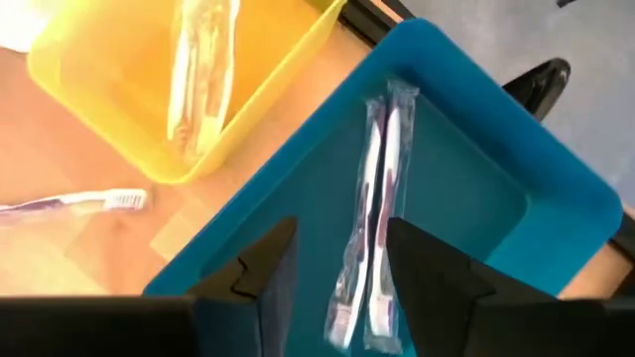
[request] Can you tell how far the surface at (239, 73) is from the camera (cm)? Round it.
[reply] about 26 cm
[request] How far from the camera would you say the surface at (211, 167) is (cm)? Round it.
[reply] about 23 cm
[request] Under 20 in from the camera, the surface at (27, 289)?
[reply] yep
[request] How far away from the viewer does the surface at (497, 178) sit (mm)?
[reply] about 262 mm
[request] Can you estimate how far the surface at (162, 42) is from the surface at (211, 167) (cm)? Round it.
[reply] about 12 cm
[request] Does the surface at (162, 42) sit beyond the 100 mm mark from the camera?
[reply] yep
